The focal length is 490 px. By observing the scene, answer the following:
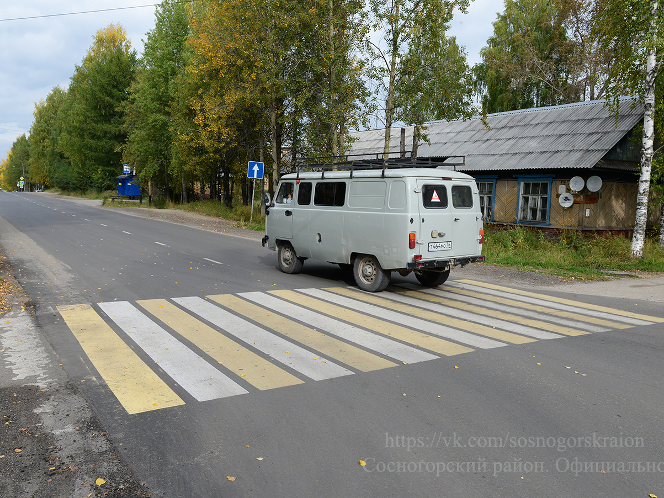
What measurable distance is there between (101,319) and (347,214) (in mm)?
5053

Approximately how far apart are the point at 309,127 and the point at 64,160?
64104mm

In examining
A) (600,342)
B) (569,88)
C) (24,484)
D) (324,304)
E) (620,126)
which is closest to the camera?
(24,484)

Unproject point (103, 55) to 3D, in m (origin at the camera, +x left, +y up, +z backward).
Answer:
(25.34, 21.44, -53.94)

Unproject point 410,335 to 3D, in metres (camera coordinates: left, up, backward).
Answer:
(-1.10, -1.22, -6.98)

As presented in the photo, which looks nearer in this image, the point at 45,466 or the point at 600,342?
the point at 45,466

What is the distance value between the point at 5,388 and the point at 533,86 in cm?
3520

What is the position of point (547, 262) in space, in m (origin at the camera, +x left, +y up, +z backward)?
(-6.07, -0.38, -14.06)

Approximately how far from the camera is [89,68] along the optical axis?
5239cm

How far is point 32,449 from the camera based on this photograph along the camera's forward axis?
12.4 ft

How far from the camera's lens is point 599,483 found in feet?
11.5

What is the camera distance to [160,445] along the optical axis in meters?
3.88

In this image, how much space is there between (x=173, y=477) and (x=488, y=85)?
3525 cm

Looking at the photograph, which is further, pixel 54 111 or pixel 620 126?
pixel 54 111

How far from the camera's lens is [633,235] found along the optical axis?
15121mm

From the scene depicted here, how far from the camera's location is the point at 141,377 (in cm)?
526

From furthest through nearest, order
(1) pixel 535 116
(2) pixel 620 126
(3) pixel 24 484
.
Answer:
1. (1) pixel 535 116
2. (2) pixel 620 126
3. (3) pixel 24 484

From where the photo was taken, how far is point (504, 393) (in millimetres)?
4990

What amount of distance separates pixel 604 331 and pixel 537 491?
192 inches

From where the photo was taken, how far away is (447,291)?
33.8 feet

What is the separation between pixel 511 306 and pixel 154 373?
6385mm

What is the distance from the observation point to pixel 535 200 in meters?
19.2
